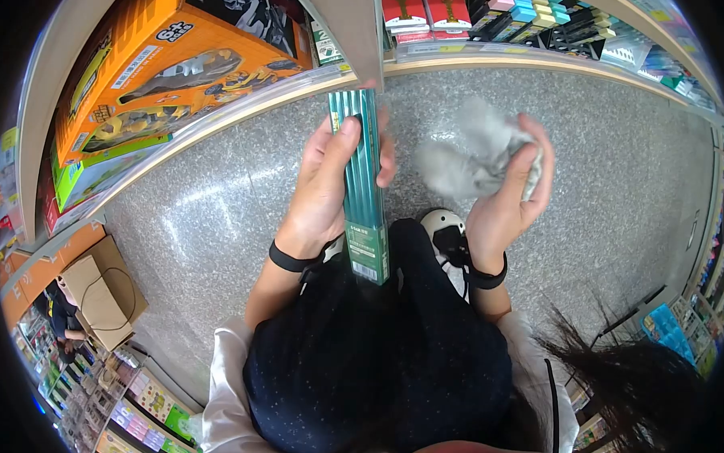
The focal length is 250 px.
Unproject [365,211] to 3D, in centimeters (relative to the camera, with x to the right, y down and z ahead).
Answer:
(0.3, -1.2, 20.2)

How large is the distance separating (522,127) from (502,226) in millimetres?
81

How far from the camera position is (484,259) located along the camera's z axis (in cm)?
21.3

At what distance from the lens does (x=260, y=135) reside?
0.459 metres

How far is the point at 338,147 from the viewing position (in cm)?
16.2

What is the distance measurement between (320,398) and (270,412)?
4.2 centimetres

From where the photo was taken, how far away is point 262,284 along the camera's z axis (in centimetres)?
26.9

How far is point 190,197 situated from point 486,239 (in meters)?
0.663

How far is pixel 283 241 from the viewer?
23.1cm

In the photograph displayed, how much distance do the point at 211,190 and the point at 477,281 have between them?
1.947 feet

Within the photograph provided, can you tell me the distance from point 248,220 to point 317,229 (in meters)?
0.409

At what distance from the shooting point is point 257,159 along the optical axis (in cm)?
48.2

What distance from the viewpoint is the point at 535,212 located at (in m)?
0.167

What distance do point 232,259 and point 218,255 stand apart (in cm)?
5.0

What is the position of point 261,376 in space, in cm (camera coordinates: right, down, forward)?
(-8.1, 12.0, 15.8)

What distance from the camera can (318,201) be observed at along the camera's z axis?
0.628 feet

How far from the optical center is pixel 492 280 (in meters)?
0.236

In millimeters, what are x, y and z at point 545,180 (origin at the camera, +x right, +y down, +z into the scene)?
(146, -36, 153)
